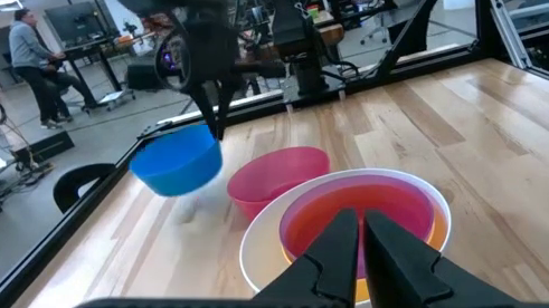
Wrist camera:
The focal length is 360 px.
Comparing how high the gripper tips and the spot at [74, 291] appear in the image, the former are higher.
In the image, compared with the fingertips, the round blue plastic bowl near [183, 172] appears higher.
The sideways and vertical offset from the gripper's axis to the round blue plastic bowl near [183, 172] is 18.7 centimetres left and 10.0 centimetres down.
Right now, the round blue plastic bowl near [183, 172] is 38.3 centimetres from the gripper tips.
